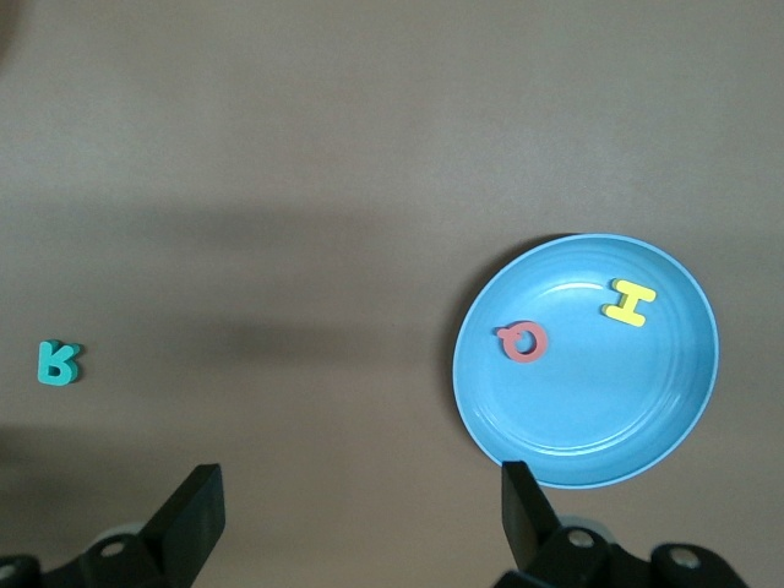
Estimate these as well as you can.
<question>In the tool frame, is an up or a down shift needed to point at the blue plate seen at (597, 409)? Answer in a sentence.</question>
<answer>For pointing at the blue plate seen at (597, 409), the required vertical shift in the tool frame is down.</answer>
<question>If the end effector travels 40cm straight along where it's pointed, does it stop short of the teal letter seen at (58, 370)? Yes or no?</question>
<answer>no</answer>
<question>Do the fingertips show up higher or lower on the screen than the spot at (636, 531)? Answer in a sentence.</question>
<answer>In the 2D image, the fingertips appear higher than the spot at (636, 531).</answer>
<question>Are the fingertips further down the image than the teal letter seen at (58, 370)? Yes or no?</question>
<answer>Yes.</answer>
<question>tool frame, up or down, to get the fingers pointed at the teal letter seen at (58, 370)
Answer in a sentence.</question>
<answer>To aim directly at the teal letter seen at (58, 370), the end effector must shift, in its own frame, down.</answer>
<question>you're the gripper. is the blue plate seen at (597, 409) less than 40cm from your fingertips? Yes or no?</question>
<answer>yes</answer>
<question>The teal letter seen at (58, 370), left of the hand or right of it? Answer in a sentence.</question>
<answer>Measured against the claw, the teal letter seen at (58, 370) lies left.</answer>
